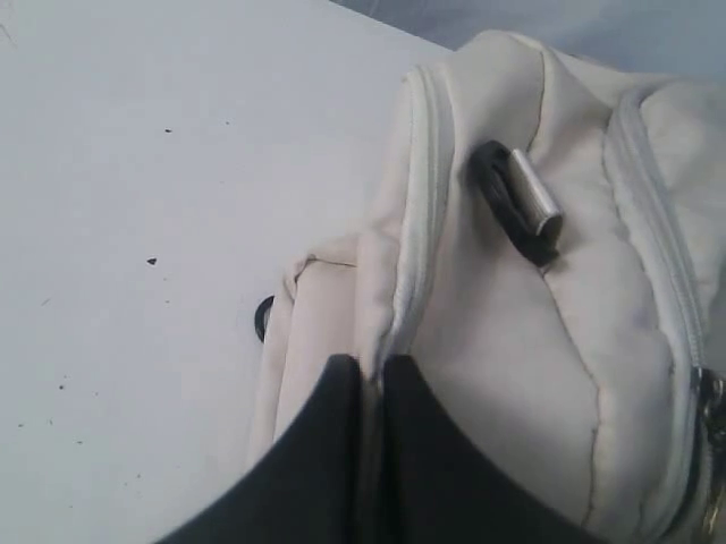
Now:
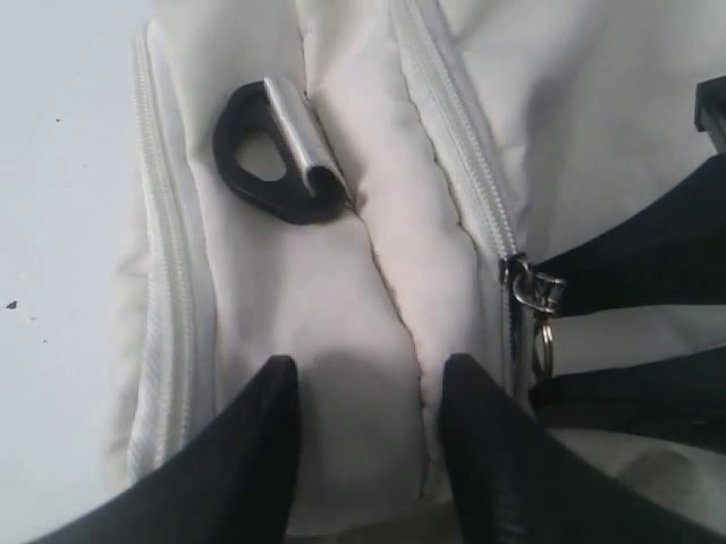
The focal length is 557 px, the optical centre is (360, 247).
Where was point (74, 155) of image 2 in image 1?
[227, 157]
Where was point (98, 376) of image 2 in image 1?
[195, 348]
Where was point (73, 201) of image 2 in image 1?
[216, 194]
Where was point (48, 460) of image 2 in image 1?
[138, 402]
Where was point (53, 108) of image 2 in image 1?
[222, 112]
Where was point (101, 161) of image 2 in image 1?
[246, 171]
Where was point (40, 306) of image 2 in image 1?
[168, 271]
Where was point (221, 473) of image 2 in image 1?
on the gripper
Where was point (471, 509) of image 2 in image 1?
on the gripper
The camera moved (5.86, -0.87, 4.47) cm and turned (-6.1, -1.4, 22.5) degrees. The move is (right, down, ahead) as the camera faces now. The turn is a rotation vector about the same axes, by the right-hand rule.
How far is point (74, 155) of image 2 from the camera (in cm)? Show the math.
Same point in image 1: (227, 157)
Lens distortion: small
With the camera's turn undone = (227, 157) rotated by (6.1, 1.4, -22.5) degrees = (203, 154)
Shift in x = 203 - 74 = 129 px
Pixels from centre = 203 - 360 = -157 px
Depth = (focal length * move right - pixels from centre * move ahead) / shift = (557 * 5.86 - (-157) * 4.47) / 129 = (3264.02 - (-701.79)) / 129 = 3965.81 / 129 = 30.7 cm
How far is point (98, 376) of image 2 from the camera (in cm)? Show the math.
Same point in image 1: (195, 348)
Lens distortion: small
With the camera's turn undone = (195, 348) rotated by (6.1, 1.4, -22.5) degrees = (251, 340)
Shift in x = 251 - 98 = 153 px
Pixels from centre = 251 - 360 = -109 px
Depth = (focal length * move right - pixels from centre * move ahead) / shift = (557 * 5.86 - (-109) * 4.47) / 153 = (3264.02 - (-487.23)) / 153 = 3751.25 / 153 = 24.5 cm
